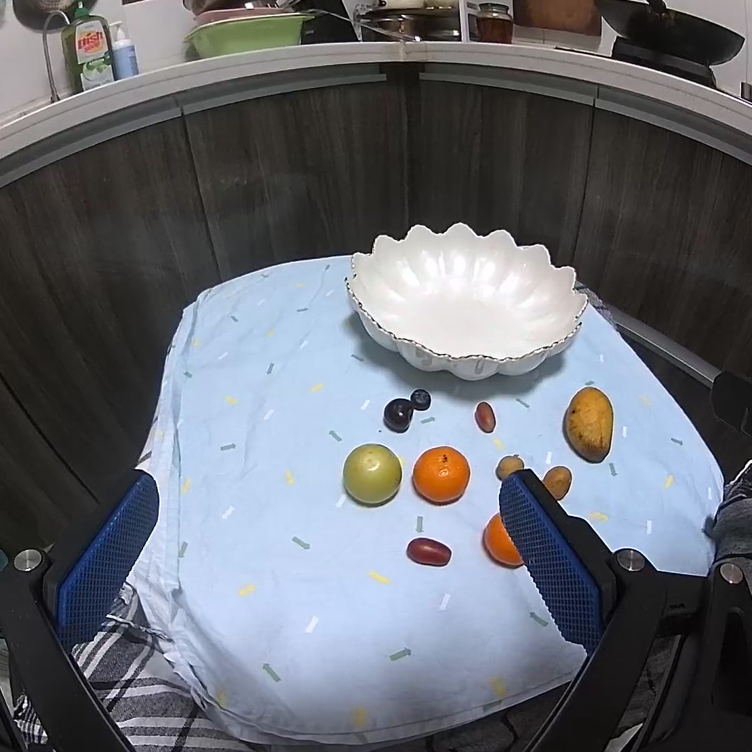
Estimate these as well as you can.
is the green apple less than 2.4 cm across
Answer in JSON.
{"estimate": false}

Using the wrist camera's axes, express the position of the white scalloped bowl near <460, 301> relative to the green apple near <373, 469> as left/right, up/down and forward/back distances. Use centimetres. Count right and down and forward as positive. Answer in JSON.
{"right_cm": 13.9, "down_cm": -15.7, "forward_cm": 21.7}

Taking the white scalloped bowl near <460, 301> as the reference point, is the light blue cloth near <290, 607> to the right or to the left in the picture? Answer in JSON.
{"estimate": "left"}

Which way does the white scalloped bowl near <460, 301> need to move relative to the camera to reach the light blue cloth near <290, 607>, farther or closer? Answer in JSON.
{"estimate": "closer"}

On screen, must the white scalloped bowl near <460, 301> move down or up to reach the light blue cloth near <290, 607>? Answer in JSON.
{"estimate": "down"}

